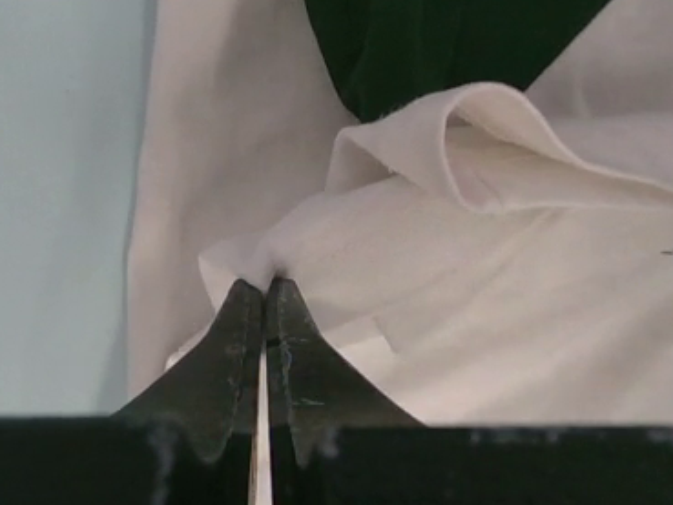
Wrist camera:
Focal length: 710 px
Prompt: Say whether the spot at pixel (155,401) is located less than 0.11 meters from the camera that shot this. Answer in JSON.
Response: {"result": true}

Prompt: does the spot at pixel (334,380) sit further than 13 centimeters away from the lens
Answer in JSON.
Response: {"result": false}

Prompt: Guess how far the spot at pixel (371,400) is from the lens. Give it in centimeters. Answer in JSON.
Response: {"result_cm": 8.5}

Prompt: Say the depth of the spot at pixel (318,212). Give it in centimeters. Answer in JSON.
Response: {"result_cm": 14.9}

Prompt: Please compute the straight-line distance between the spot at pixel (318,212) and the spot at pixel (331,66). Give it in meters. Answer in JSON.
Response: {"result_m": 0.097}

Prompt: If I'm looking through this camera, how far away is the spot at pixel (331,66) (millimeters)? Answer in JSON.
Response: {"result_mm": 230}

